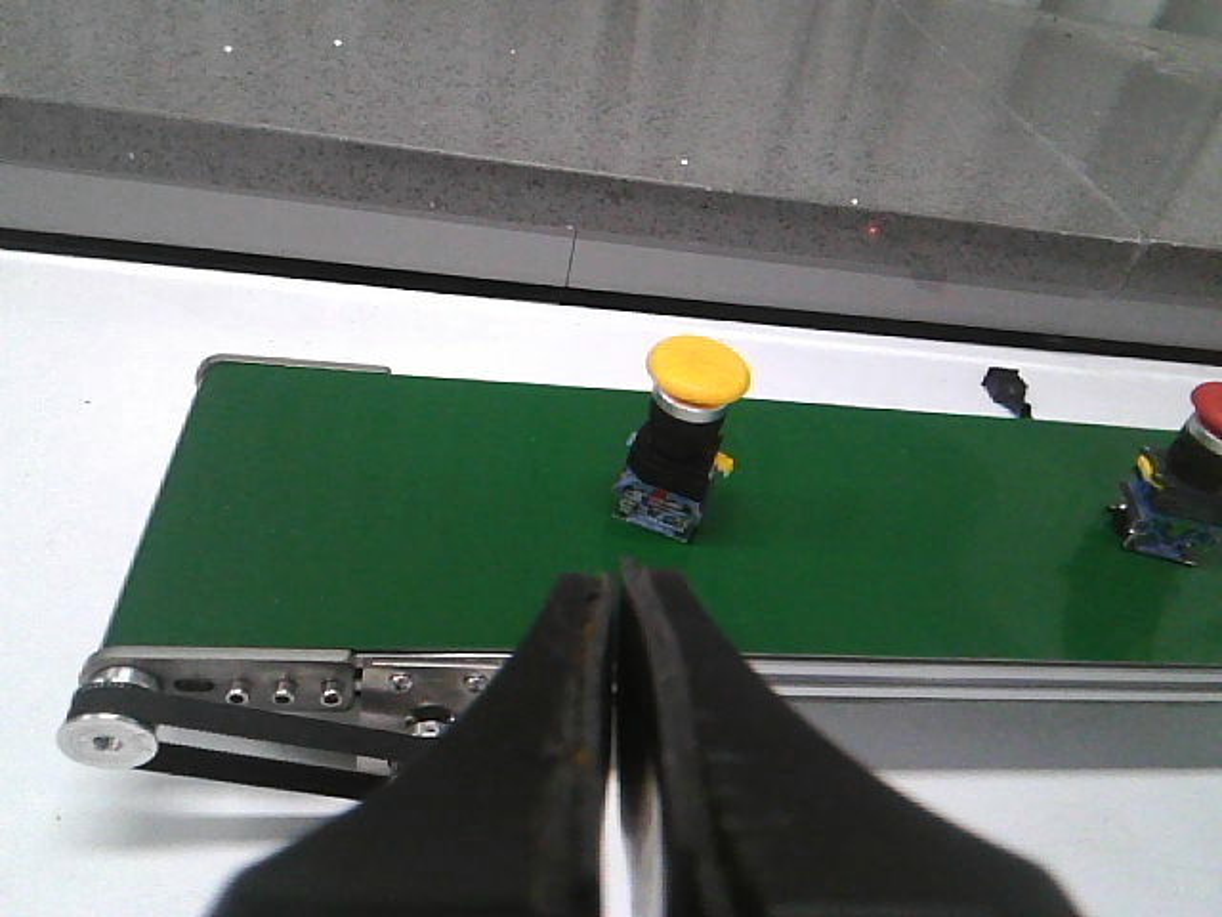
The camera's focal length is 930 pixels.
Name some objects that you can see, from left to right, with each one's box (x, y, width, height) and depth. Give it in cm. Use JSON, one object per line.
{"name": "green board", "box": [105, 363, 1117, 302], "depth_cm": 35.0}
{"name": "small black part", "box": [214, 575, 401, 342], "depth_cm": 6.4}
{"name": "small black part", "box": [617, 565, 458, 352], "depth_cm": 6.4}
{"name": "small black part", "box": [626, 399, 98, 103], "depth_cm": 34.5}
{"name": "small black part", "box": [981, 367, 50, 51], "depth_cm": 61.4}

